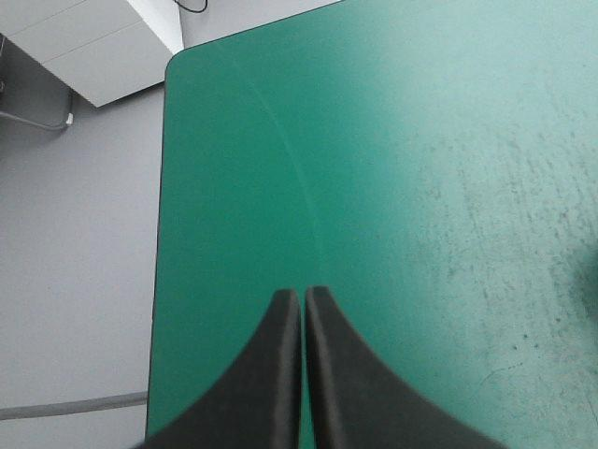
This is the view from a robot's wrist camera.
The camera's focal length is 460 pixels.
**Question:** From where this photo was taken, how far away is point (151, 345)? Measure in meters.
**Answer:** It's about 0.507 m away.

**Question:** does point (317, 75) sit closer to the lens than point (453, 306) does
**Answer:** no

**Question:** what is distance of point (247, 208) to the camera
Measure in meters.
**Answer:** Its depth is about 0.530 m.

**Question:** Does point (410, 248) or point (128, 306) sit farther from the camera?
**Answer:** It would be point (128, 306).

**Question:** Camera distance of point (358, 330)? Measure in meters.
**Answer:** I'd say 0.441 m.

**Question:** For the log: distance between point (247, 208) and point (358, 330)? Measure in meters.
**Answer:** I get 0.186 m.

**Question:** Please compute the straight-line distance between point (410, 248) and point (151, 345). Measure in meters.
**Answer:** Somewhere around 0.297 m.

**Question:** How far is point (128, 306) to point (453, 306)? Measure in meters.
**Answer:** It comes to 1.190 m.

